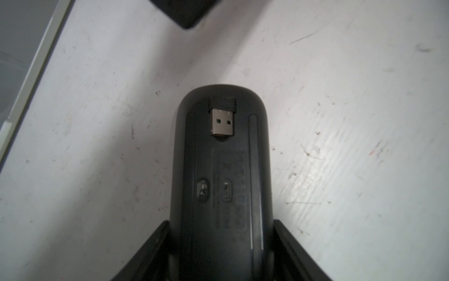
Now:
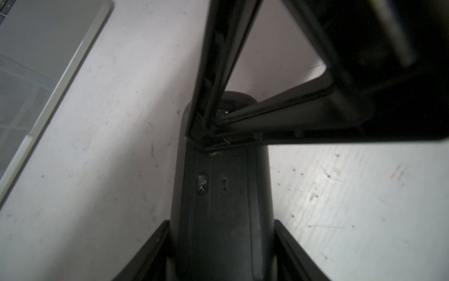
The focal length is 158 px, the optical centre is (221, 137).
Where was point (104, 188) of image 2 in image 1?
[88, 171]
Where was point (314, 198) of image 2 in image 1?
[293, 176]
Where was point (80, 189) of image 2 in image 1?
[65, 172]
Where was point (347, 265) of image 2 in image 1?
[321, 239]
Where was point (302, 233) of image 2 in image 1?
[280, 209]
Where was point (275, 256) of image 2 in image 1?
on the gripper
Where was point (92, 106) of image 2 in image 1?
[69, 89]
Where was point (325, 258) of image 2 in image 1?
[301, 232]
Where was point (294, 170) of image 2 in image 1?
[273, 149]
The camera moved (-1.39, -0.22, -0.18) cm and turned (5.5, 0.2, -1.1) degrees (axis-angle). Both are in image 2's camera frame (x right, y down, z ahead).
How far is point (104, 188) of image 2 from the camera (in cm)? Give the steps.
Match in image 1: (88, 171)
Lens distortion: small
Corrected for the turn = (88, 171) rotated by (-5.5, -0.2, 1.1) degrees = (83, 185)
Shift in x = 83 - 104 = -21 px
Pixels from centre = 83 - 221 = -138 px
Depth = (focal length * move right - pixels from centre * move ahead) / shift = (158 * (-1.39) - (-138) * (-0.18)) / (-21) = (-219.62 - 24.84) / (-21) = -244.46 / (-21) = 11.6 cm
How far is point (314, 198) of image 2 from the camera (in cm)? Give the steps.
Match in image 1: (293, 176)
Lens distortion: small
Corrected for the turn = (293, 176) rotated by (-5.5, -0.2, 1.1) degrees = (294, 194)
Shift in x = 294 - 314 = -20 px
Pixels from centre = 294 - 221 = 73 px
Depth = (focal length * move right - pixels from centre * move ahead) / shift = (158 * (-1.39) - 73 * (-0.18)) / (-20) = (-219.62 - (-13.14)) / (-20) = -206.48 / (-20) = 10.3 cm
